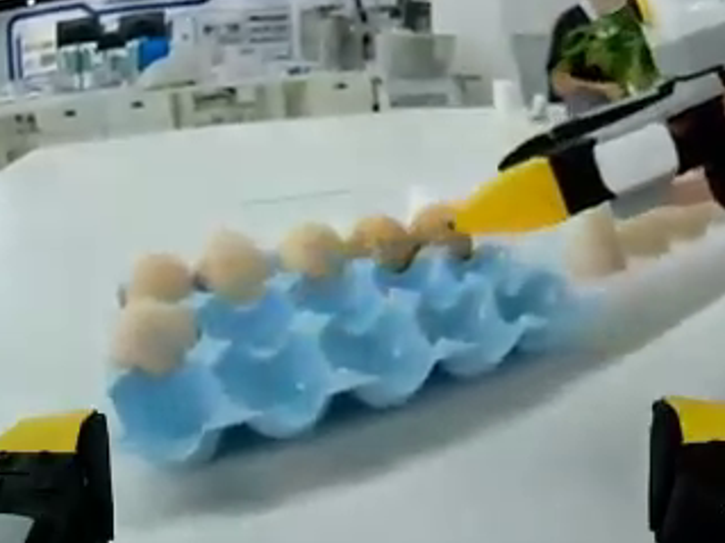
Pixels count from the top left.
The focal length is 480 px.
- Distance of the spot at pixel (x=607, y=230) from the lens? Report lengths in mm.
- 290 mm or so.
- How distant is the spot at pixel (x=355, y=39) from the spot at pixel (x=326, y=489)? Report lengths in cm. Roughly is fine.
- It's about 368 cm.
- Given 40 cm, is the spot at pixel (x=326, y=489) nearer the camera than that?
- Yes
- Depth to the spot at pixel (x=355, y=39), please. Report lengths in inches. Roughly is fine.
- I'd estimate 133 in.
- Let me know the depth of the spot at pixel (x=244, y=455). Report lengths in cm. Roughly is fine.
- 20 cm.
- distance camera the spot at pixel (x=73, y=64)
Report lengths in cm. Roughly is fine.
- Maybe 469 cm.
